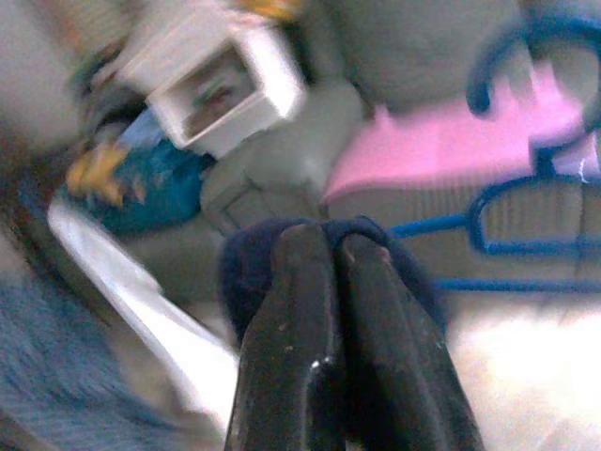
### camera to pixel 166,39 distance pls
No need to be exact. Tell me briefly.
Maybe 97 cm.

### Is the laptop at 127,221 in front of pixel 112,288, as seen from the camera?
This photo doesn't show any laptop.

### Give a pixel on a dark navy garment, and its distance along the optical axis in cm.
246,272, 11 cm

